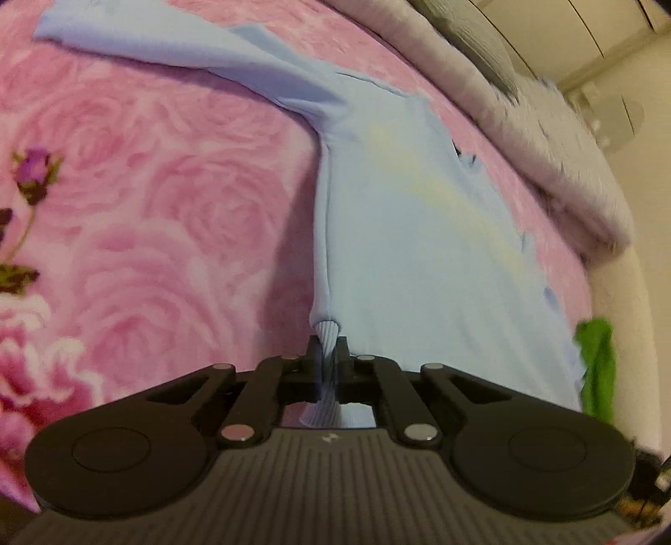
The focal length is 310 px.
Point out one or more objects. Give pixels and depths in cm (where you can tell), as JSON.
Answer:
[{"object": "pink rose-print blanket", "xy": [158, 217], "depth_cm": 18.1}, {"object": "green garment", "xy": [596, 366]}]

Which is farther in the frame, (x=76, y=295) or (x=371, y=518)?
(x=76, y=295)

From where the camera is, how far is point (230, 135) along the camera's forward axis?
23.9 centimetres

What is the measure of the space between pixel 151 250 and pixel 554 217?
1093mm

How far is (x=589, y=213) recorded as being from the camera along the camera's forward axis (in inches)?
29.67

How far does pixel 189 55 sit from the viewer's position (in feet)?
0.686

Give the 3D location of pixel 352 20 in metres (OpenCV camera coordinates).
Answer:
(0.042, -0.548, 0.494)

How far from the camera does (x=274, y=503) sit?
4.3 centimetres

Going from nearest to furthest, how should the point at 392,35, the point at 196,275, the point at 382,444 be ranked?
the point at 382,444 → the point at 196,275 → the point at 392,35

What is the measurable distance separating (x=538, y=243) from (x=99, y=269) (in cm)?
83.7

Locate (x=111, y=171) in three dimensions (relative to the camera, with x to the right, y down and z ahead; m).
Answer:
(-0.152, -0.075, 0.166)

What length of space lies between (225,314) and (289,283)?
54 millimetres

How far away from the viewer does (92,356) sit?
0.130m

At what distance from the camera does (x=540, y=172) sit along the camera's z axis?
70.2cm

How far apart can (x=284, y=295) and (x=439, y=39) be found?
67.1 centimetres

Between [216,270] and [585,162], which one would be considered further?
[585,162]

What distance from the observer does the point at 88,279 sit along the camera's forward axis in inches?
5.54

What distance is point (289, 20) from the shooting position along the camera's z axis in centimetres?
36.8
